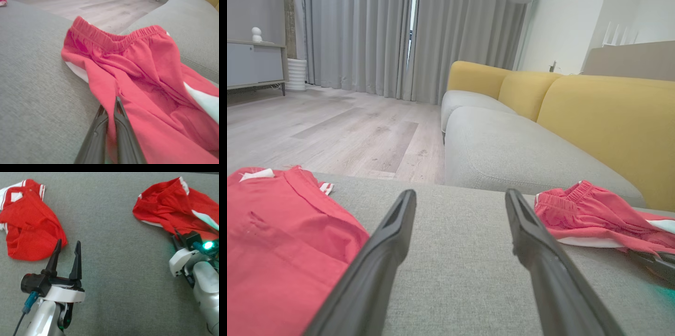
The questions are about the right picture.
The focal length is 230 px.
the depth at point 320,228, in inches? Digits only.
7.8
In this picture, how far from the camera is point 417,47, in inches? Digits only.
127.1
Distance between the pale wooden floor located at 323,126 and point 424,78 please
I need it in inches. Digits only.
78.9
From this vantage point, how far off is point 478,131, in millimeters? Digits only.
910
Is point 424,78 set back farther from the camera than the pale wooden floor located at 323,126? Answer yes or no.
Yes.
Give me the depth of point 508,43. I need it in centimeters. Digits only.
324.1
